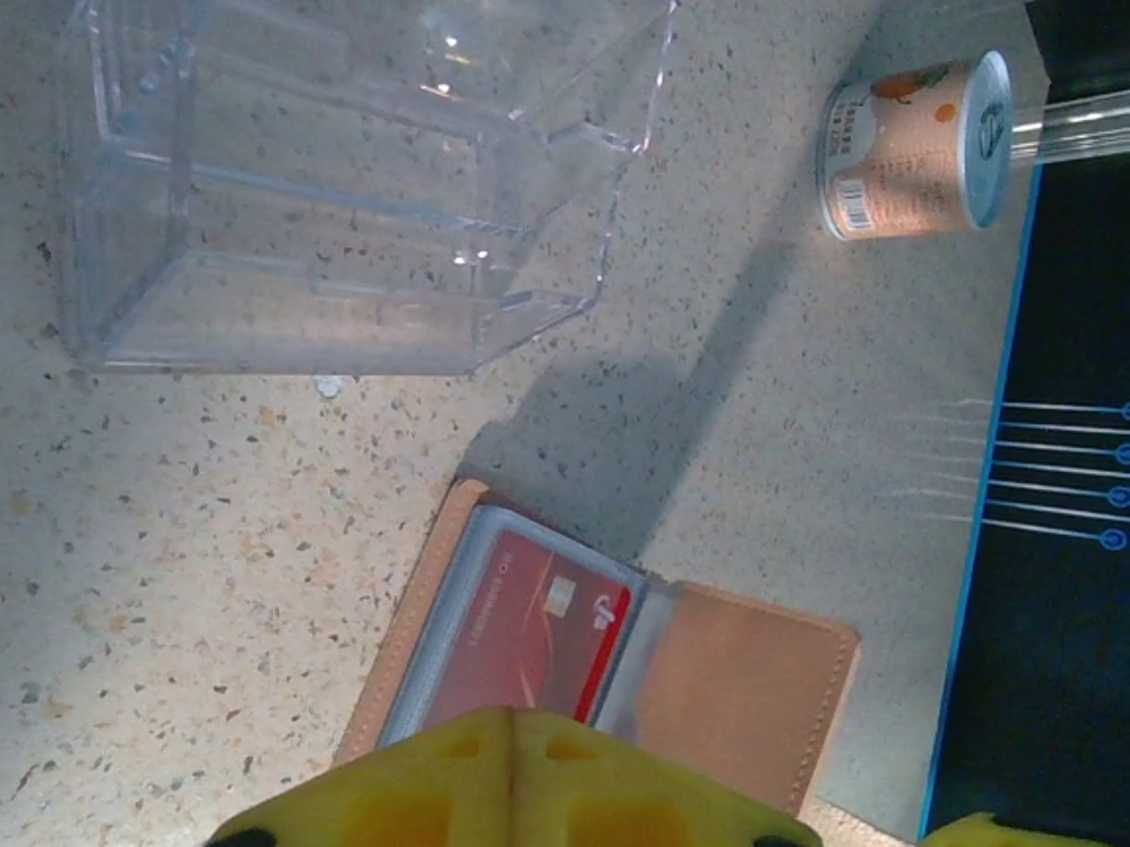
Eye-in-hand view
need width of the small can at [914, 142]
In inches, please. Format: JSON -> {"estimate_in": 3.5}
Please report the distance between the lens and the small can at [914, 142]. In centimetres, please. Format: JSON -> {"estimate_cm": 33.2}
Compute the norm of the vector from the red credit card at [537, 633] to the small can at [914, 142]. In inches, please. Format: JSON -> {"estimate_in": 11.0}
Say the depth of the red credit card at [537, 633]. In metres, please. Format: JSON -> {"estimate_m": 0.219}
